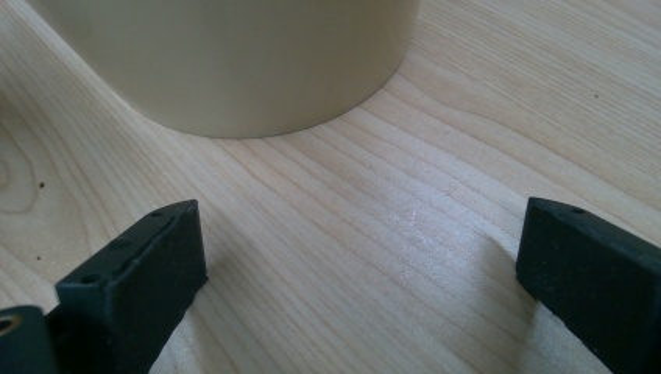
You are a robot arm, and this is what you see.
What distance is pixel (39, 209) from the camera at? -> Its depth is about 10.5 cm.
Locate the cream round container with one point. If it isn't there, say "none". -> (234, 63)
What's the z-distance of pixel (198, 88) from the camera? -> It's roughly 9.4 cm from the lens.
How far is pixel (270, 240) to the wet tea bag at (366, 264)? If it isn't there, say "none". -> none
